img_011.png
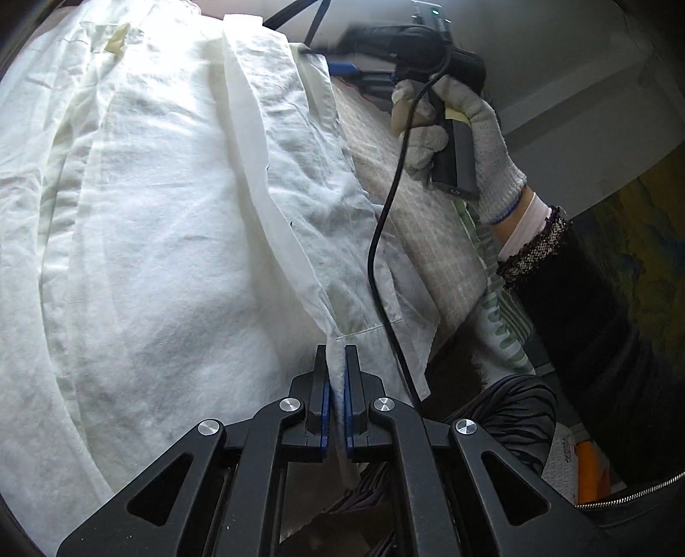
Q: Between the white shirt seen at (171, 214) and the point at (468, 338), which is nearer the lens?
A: The white shirt seen at (171, 214).
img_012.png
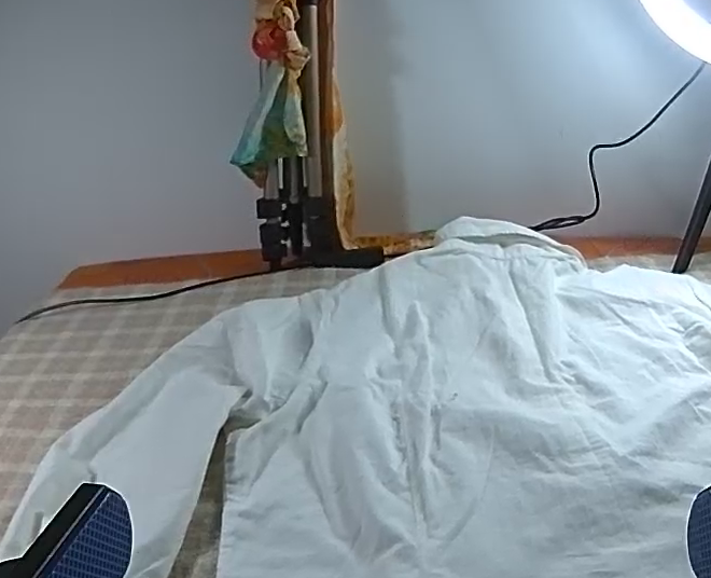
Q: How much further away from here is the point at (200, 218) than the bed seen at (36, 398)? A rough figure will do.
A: 254 millimetres.
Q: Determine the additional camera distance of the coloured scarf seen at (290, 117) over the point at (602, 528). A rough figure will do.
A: 304 millimetres.
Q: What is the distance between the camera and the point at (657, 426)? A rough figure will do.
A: 399 millimetres.
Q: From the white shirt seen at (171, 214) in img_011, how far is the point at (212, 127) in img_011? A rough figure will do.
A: 77 millimetres.
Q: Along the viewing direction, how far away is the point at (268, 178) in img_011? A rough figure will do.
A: 132 millimetres.
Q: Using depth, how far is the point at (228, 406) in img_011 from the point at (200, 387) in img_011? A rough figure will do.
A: 12 millimetres.
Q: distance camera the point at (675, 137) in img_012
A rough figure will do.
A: 696 millimetres.
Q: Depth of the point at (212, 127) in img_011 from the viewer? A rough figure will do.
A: 129 millimetres.
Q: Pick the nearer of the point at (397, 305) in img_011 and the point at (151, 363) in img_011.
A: The point at (151, 363) in img_011.
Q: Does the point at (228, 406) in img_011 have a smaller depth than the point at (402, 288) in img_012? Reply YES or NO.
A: YES.
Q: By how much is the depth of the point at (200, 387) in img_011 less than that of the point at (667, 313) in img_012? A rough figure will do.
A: 468 millimetres.
